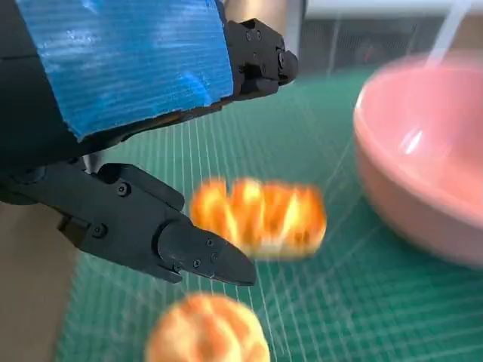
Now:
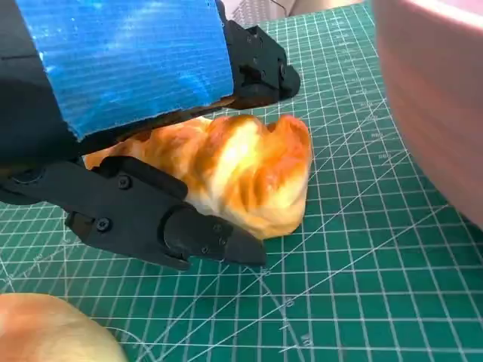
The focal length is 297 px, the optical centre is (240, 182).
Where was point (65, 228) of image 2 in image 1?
hidden
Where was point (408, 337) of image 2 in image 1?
[372, 289]
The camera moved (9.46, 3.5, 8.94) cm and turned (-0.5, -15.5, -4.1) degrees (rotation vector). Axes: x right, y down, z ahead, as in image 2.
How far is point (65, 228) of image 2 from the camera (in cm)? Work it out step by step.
Same point in image 1: hidden, so can't triangulate
Depth by eye: about 18.1 cm
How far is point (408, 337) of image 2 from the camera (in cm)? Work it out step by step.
Same point in image 1: (372, 289)
Lens distortion: small
With the camera's turn undone = (372, 289) rotated by (0.5, 15.5, 4.1) degrees = (473, 319)
Shift in x = 473 - 408 = 65 px
Pixels from centre = 473 - 240 = 233 px
Depth = (focal length * move right - pixels from centre * move ahead) / shift = (297 * 9.46 - 233 * 8.94) / 65 = (2809.62 - 2083.02) / 65 = 726.6 / 65 = 11.2 cm
